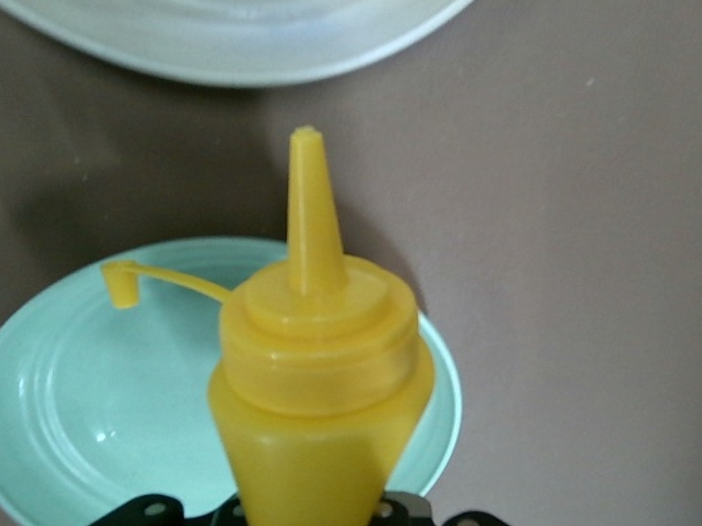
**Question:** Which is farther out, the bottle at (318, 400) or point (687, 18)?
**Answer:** Point (687, 18).

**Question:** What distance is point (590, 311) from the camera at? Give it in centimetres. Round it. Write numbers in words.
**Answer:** Twenty-six centimetres.

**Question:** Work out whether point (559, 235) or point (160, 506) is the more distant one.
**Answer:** Point (559, 235).

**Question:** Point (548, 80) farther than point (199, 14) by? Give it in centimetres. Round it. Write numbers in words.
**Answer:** Four centimetres.

